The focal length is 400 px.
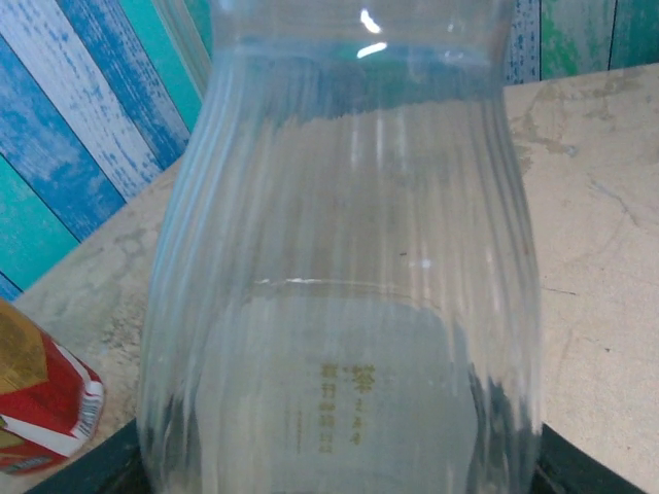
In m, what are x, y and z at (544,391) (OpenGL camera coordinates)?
(0.115, -0.078, -0.215)

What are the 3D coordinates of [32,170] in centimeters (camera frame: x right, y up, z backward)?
(-38.4, 9.9, -51.1)

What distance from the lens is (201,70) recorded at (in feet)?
2.410

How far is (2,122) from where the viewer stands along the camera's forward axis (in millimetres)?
483

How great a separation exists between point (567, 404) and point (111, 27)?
737mm

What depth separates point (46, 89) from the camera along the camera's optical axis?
526 millimetres

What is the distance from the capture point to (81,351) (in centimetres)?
36.1

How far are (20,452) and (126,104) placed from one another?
53.0 centimetres

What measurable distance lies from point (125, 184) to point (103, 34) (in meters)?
0.223

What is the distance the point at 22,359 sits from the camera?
9.53 inches

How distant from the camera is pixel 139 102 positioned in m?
0.647

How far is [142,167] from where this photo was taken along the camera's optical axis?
652 mm

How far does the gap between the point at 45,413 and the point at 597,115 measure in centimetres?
53.6

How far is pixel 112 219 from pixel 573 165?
575mm

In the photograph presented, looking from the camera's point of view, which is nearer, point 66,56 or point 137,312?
point 137,312

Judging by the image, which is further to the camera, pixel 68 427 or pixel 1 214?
pixel 1 214

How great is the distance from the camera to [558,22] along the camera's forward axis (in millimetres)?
512

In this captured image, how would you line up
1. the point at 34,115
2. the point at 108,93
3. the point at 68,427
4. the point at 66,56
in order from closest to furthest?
the point at 68,427 < the point at 34,115 < the point at 66,56 < the point at 108,93

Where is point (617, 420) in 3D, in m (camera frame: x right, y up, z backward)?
(0.139, -0.084, -0.193)

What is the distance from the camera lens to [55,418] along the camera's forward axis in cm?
25.5

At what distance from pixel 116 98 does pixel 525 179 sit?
0.588m

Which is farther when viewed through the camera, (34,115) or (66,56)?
(66,56)

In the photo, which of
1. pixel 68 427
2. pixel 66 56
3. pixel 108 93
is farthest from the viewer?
pixel 108 93
